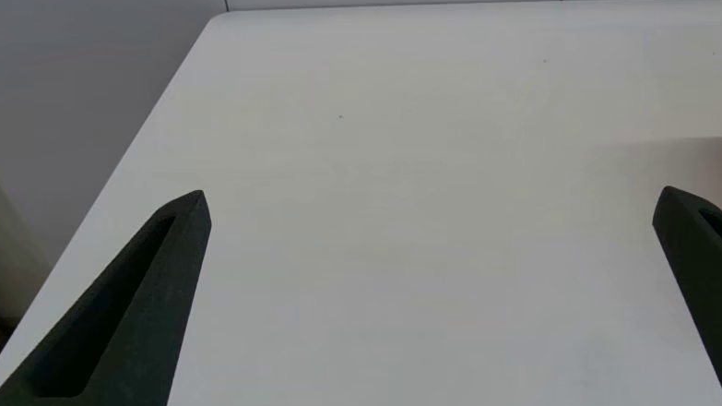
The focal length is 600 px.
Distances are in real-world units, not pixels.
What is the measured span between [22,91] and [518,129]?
2.169 ft

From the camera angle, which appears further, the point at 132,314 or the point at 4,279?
the point at 4,279

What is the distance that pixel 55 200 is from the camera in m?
0.93

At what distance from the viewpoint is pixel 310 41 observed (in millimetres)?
644

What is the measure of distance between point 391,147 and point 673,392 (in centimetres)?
27.6

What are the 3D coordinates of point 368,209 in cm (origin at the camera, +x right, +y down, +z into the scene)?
(0.6, 0.5, 43.0)

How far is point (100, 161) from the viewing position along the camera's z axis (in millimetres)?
876

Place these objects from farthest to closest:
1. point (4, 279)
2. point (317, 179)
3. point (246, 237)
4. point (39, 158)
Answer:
point (4, 279)
point (39, 158)
point (317, 179)
point (246, 237)

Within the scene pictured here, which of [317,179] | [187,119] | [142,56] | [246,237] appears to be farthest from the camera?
[142,56]

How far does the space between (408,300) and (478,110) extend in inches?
8.97

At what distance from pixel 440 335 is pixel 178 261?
10.18 inches

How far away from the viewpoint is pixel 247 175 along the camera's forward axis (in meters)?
0.47

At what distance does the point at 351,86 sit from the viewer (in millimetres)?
569

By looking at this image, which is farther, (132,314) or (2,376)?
(2,376)

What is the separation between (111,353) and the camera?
0.08 m

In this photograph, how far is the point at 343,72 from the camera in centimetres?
58.9

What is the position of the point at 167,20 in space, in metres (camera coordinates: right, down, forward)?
(-0.231, -0.218, 0.738)

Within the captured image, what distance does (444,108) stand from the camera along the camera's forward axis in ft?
1.73

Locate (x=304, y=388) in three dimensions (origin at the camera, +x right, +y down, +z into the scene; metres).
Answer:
(-0.030, 0.100, 0.319)

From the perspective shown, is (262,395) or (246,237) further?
(246,237)

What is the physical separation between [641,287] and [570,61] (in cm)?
30.1

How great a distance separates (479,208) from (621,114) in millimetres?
182

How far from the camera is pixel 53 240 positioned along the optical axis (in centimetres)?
98.3
